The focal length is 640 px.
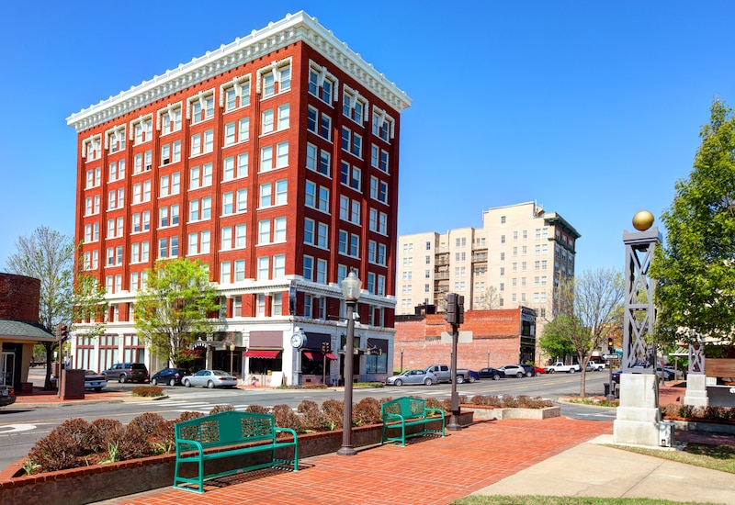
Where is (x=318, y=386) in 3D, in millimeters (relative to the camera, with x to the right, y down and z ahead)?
(-3517, 9565, 45781)

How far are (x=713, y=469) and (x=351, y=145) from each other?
47126mm

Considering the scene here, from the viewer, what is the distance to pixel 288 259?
49.6m

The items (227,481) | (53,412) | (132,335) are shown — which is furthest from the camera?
(132,335)

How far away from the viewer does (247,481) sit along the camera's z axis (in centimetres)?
973

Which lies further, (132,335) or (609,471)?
(132,335)

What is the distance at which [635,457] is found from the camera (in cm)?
1274

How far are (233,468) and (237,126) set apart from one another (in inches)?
1873

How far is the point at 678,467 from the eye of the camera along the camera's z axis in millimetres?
11711

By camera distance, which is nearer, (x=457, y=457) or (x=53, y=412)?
(x=457, y=457)

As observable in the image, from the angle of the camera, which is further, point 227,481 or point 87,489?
point 227,481

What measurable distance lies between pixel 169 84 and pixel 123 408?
41507 mm

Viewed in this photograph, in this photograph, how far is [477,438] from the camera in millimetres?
15422

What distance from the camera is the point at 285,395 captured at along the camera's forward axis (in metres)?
36.7

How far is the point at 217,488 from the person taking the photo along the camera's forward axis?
923 centimetres

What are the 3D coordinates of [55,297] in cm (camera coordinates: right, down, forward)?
(-2022, 295, 4147)

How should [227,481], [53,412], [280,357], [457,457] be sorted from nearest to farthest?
[227,481], [457,457], [53,412], [280,357]

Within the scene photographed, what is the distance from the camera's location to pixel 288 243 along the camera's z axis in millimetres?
49562

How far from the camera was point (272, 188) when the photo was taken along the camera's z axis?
51156 mm

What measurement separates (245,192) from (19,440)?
39.1 m

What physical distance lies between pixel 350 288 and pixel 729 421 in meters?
12.7

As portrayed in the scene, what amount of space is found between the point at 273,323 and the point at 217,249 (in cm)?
941

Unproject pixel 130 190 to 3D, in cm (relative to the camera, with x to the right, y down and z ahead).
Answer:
(-2383, -625, 6444)
